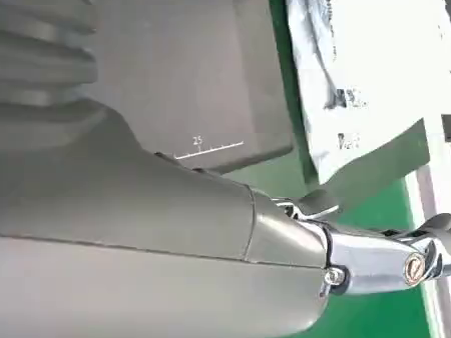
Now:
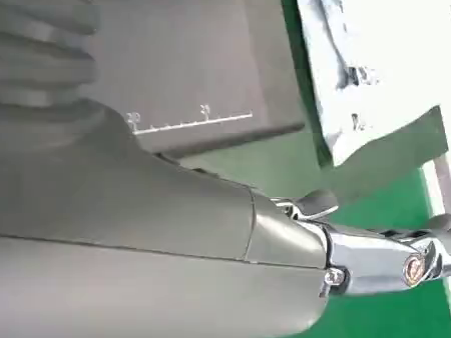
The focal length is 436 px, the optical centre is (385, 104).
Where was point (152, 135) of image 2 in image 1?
hidden
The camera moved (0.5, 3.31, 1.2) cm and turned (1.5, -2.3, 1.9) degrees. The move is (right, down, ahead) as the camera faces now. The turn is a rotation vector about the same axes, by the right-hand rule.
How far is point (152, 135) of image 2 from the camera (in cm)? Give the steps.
Match in image 1: hidden, so can't triangulate
Depth by eye ≈ 25.7 cm
